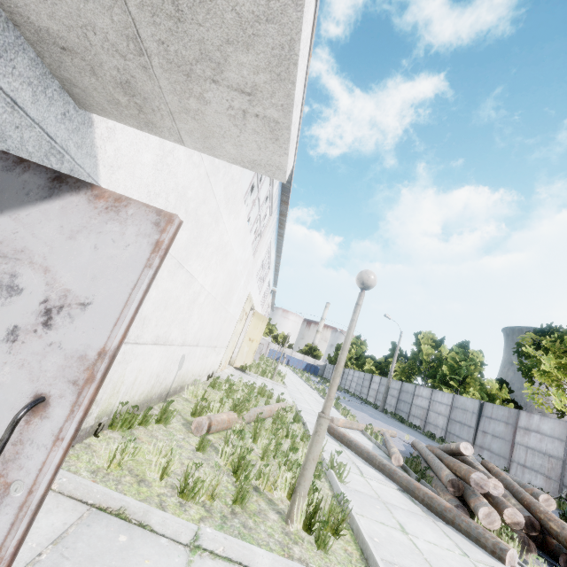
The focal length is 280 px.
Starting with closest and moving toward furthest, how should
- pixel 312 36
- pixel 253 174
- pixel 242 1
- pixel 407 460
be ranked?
pixel 242 1
pixel 312 36
pixel 253 174
pixel 407 460

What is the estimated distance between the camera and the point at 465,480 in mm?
6035

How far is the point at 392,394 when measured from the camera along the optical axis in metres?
31.9

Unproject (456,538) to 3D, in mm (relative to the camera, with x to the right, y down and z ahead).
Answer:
(2990, 4397, 4895)

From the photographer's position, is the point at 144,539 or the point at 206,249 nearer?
the point at 144,539

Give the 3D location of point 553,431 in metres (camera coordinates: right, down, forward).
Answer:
(13.66, 7.52, 14.36)

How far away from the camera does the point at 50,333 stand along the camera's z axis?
1.15m

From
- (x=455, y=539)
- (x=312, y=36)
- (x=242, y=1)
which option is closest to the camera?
(x=242, y=1)

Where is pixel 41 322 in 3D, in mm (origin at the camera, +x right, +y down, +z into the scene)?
(-988, 161, 1156)

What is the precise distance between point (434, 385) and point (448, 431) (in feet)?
20.0

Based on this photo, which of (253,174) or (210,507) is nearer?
(210,507)

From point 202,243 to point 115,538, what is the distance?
3972mm

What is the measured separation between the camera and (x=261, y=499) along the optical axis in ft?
12.5

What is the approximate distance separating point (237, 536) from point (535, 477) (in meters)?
18.9

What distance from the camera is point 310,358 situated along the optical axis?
70.0m

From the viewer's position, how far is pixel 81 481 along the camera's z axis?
2.63 metres

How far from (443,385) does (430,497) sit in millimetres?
23207

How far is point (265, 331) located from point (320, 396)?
5212 centimetres

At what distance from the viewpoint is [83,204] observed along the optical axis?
1281 mm

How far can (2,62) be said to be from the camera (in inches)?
56.8

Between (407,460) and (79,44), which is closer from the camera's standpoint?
(79,44)

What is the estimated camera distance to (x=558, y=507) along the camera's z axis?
1199 centimetres

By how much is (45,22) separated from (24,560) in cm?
321
